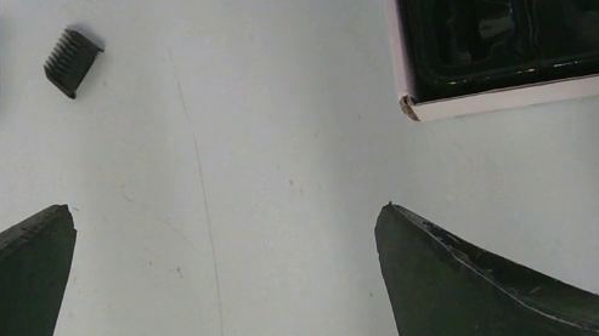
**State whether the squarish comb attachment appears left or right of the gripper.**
I'm going with left.

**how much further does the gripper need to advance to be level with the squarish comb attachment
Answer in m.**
0.266m along the approach axis.

